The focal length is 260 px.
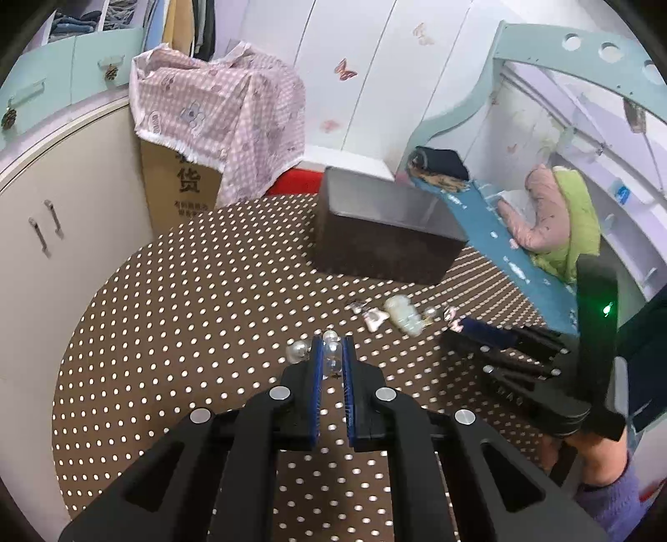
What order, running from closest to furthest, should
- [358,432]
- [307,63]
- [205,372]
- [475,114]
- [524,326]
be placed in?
[358,432] < [205,372] < [524,326] < [307,63] < [475,114]

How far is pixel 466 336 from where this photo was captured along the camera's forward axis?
192 mm

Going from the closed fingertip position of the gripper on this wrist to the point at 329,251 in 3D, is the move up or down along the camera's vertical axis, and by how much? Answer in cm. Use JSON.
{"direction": "up", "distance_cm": 6.0}

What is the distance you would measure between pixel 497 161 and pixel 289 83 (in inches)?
57.25

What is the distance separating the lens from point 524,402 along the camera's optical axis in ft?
0.37

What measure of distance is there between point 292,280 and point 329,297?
1.44 inches

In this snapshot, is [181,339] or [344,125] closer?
[181,339]

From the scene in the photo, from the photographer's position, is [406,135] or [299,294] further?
[406,135]

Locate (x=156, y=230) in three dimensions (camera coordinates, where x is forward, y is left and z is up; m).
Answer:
(0.936, 0.791, 0.219)

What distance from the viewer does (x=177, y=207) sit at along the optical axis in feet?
2.83

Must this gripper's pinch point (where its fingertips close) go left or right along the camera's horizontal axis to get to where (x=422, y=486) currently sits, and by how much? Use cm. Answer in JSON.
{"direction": "right", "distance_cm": 1.9}

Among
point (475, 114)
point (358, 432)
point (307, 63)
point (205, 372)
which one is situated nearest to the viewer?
point (358, 432)

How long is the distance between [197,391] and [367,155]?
160.4cm

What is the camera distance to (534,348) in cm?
17.1

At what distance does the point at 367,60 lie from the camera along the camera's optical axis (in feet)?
3.35

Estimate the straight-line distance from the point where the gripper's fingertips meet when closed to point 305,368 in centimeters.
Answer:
3.8

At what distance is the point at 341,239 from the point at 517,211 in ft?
4.87

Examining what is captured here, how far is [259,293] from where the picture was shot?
0.21 meters

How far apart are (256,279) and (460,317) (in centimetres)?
21.1

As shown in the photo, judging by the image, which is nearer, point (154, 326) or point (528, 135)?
point (154, 326)

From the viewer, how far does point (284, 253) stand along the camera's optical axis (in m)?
0.25

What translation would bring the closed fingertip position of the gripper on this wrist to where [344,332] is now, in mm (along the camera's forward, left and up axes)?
(78, -8, -8)

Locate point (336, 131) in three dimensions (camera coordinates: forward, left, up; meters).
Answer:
(1.352, -0.012, 0.878)

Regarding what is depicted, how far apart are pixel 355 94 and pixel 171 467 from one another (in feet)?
5.21

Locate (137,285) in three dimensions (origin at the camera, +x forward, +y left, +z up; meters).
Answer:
(0.181, 0.176, -0.005)

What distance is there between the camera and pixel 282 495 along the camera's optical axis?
0.371 ft

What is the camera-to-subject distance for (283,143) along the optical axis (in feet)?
3.47
